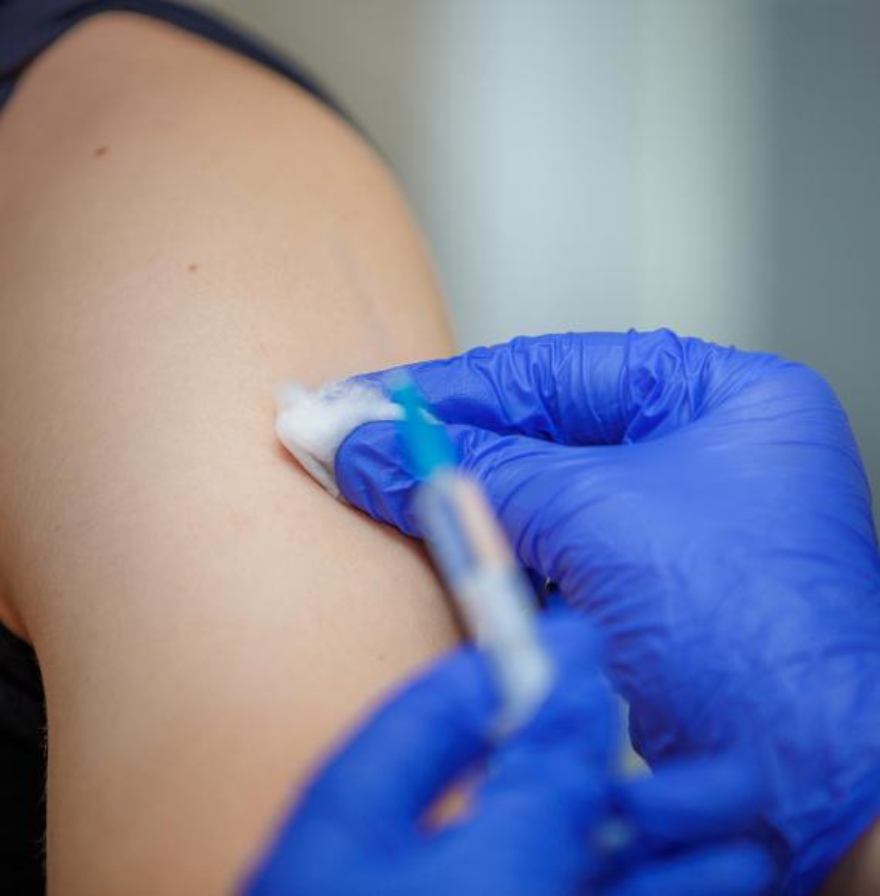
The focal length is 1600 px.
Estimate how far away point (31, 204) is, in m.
0.39
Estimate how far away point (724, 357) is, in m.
0.37
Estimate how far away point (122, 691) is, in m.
0.31
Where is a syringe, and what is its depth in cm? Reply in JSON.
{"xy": [474, 561], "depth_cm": 26.2}
